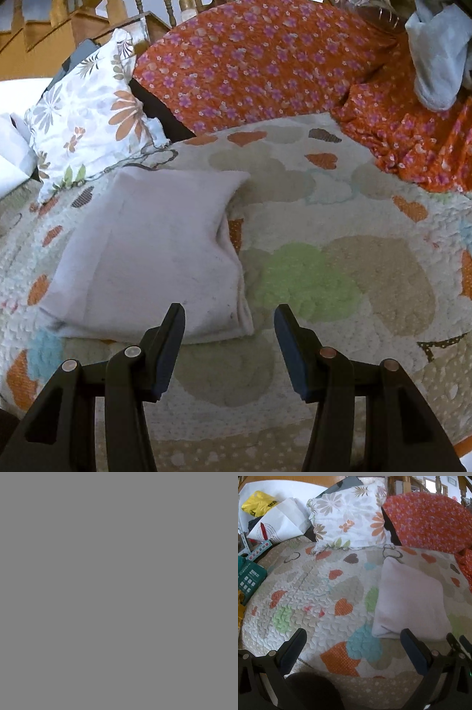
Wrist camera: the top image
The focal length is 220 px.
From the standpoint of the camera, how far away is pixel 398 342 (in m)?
0.127

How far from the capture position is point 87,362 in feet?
0.499

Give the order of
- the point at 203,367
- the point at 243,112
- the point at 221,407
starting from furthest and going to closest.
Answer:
the point at 243,112, the point at 203,367, the point at 221,407

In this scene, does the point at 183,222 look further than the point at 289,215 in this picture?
No

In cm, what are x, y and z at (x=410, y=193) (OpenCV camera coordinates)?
(26.6, -7.0, 26.3)

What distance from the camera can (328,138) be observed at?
0.417 meters

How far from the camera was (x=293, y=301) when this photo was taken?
0.179 metres

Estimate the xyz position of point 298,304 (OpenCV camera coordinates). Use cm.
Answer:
(5.2, 5.6, 17.6)

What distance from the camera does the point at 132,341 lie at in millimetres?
159

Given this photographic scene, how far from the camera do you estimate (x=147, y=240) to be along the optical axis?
8.18 inches

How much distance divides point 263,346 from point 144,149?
1.675 feet

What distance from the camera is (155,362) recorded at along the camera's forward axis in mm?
67

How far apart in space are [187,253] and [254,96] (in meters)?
0.527

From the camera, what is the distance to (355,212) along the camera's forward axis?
252 millimetres

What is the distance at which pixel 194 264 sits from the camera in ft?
0.591

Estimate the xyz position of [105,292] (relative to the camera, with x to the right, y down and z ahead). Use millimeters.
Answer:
(-114, 48, 168)

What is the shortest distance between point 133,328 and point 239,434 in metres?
0.112

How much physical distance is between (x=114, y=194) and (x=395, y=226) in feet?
1.231

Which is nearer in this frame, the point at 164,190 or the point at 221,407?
the point at 221,407

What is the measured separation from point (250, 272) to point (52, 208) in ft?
1.821

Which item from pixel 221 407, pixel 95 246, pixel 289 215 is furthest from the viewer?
pixel 289 215

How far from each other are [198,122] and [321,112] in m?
0.357

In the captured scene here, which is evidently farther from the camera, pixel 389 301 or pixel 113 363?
pixel 389 301
